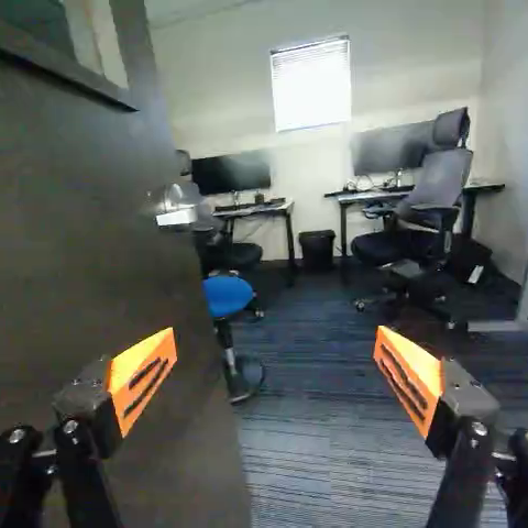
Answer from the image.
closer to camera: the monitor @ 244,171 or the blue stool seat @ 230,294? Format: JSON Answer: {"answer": "blue stool seat"}
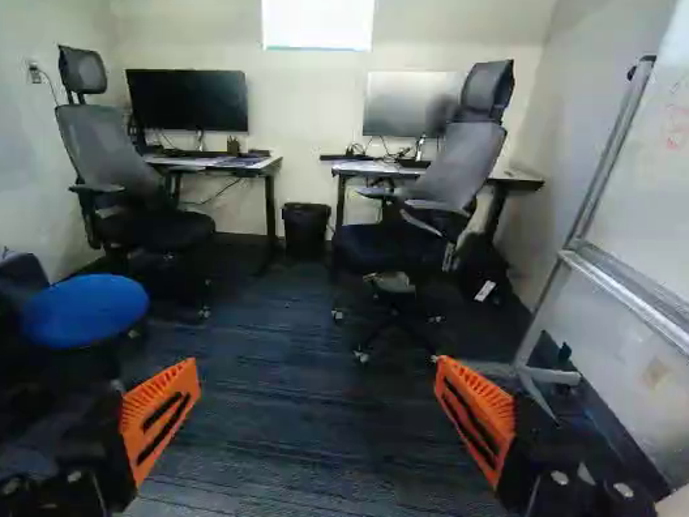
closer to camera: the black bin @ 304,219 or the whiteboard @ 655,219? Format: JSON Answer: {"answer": "whiteboard"}
